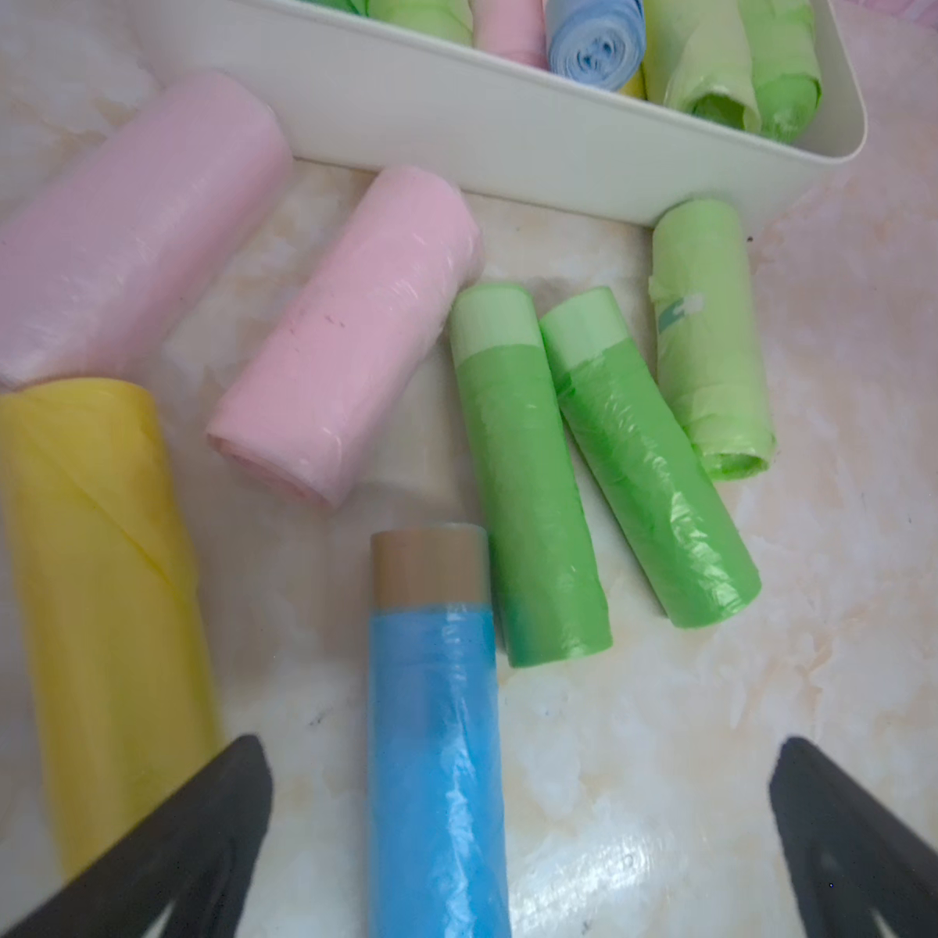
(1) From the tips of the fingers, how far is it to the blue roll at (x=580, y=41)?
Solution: 27.0 centimeters.
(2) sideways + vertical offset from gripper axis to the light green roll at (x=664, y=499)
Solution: Right 6.1 centimeters, then down 2.4 centimeters.
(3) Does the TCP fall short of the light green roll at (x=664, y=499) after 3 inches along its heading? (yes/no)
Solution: Yes.
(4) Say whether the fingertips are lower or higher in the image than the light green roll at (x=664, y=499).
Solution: Lower.
